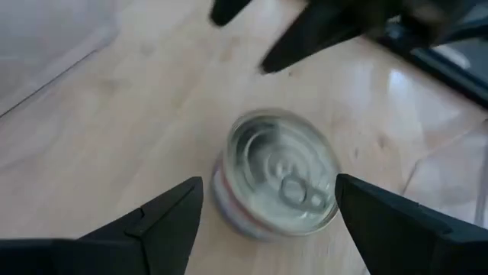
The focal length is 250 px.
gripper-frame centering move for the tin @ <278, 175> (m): right: 0.012; down: 0.024
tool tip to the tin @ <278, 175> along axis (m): 0.053
